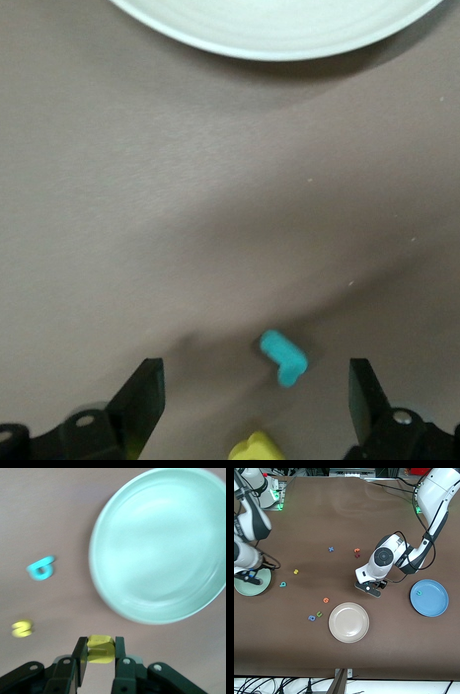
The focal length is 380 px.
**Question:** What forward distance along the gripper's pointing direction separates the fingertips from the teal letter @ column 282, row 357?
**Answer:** 16 millimetres or so.

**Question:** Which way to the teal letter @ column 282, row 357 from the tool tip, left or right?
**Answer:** Should be right.

